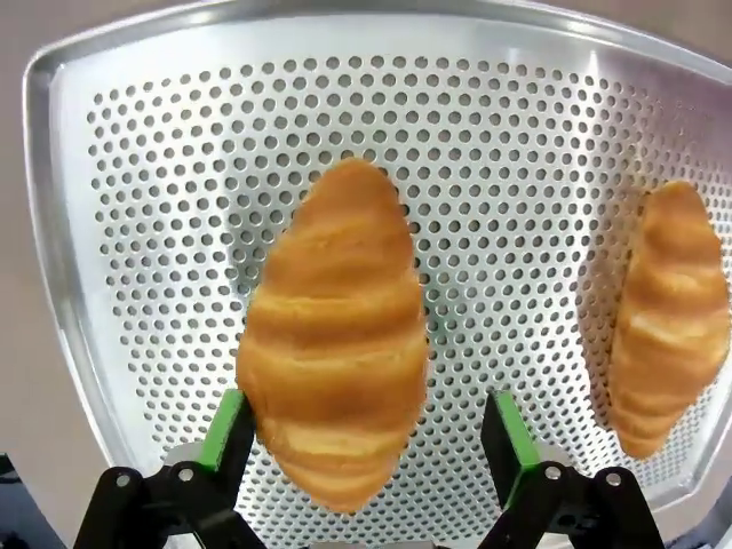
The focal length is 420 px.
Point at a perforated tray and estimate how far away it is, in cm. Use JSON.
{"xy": [522, 125], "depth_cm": 14.7}
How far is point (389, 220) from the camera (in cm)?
12.8
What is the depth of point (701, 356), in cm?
13.5
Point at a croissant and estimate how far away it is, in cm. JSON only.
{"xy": [332, 360], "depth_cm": 12.3}
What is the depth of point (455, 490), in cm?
20.4
